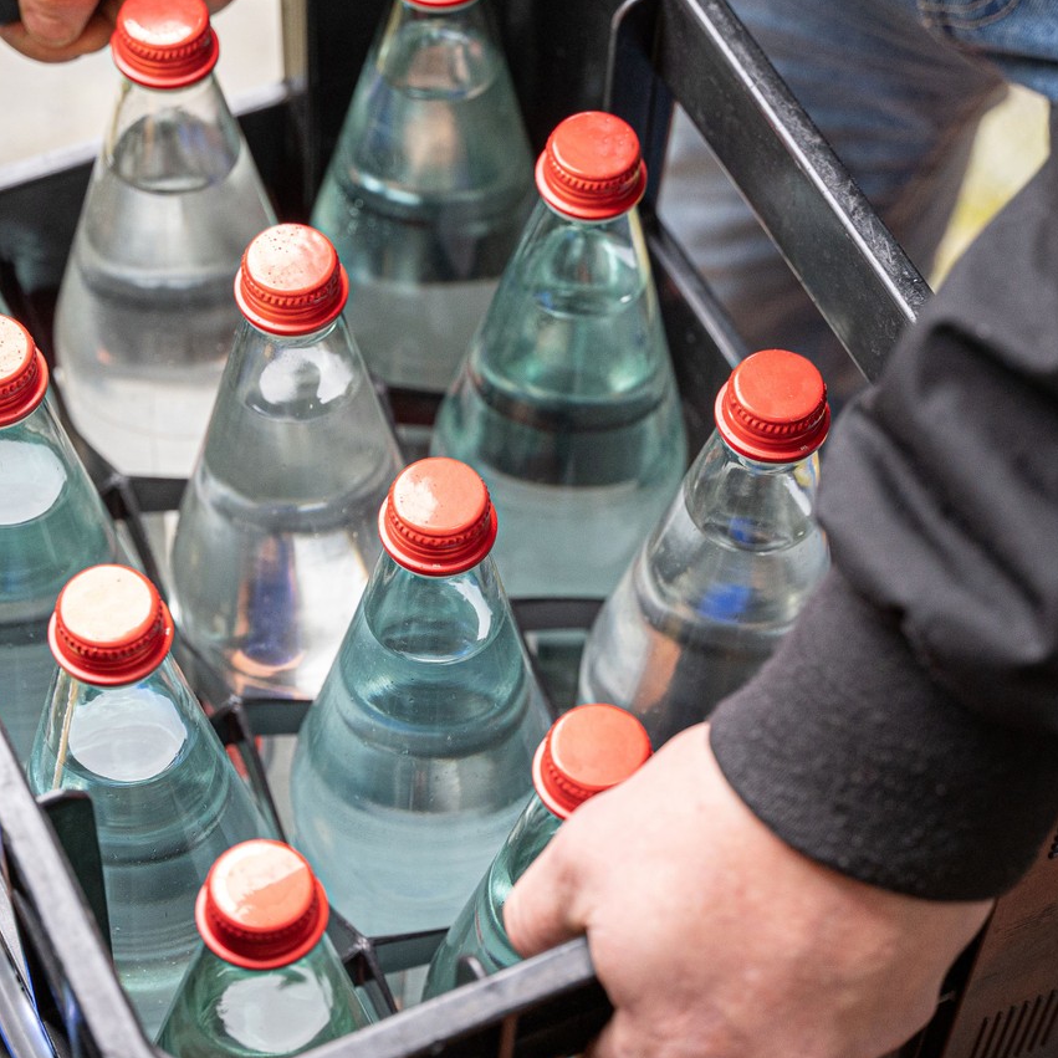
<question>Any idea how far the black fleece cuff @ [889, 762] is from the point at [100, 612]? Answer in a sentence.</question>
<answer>It comes to 23.4 centimetres.</answer>
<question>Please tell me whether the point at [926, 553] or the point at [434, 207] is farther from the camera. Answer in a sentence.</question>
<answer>That's the point at [434, 207].</answer>
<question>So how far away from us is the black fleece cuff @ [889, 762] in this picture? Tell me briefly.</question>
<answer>Maybe 79.7 centimetres.</answer>
